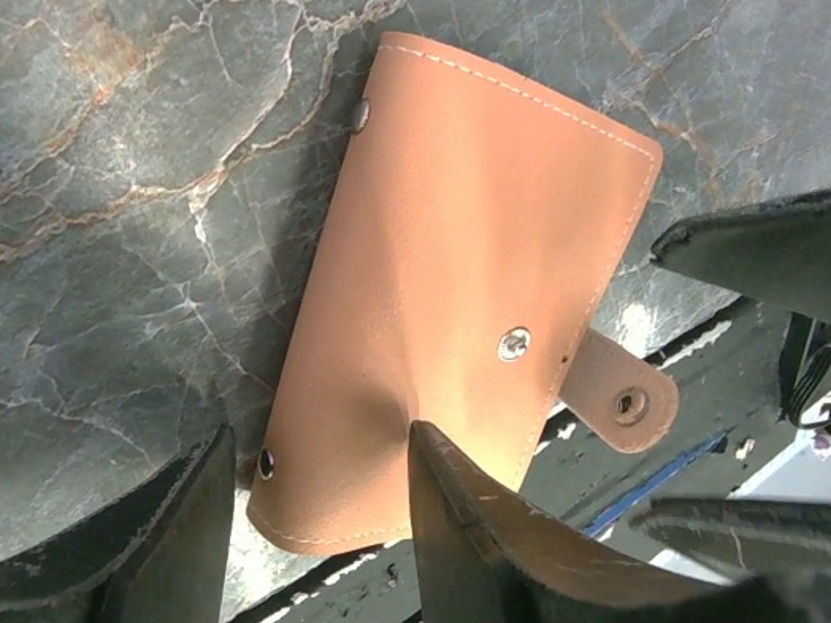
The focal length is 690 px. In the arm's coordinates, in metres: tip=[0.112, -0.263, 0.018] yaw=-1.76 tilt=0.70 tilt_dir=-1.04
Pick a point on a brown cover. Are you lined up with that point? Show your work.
Brown cover: at (495, 181)
Going straight down, the gripper lands at: (317, 439)
Gap right in the picture ~ 0.035 m
Gap up in the picture ~ 0.053 m
Picture right, in the arm's axes = (cos(yaw), sin(yaw)) = (cos(-1.76), sin(-1.76)) = (-0.188, -0.982)
Picture up, in the arm's axes = (-sin(yaw), cos(yaw)) = (0.982, -0.188)
Move = gap right * picture right + gap up * picture up = 0.035 * (-0.188, -0.982) + 0.053 * (0.982, -0.188) = (0.045, -0.044) m
Goal = tip + move = (0.112, -0.263) + (0.045, -0.044) = (0.157, -0.307) m
Distance to move = sqrt(0.045**2 + (-0.044)**2) = 0.063 m
Lined up (within 0.02 m)? 0.063 >= 0.02, so no
